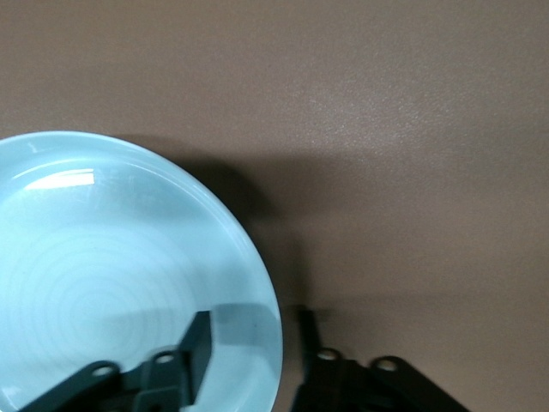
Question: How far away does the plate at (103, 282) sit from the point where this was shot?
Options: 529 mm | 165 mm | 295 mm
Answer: 165 mm

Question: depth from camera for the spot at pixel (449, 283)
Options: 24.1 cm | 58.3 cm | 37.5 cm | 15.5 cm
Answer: 15.5 cm

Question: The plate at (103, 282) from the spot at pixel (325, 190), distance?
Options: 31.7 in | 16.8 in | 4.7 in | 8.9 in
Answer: 4.7 in

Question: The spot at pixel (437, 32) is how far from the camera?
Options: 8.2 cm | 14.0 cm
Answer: 14.0 cm

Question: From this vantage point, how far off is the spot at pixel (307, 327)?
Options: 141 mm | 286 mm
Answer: 141 mm

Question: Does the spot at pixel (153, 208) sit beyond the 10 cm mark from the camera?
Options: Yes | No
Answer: Yes

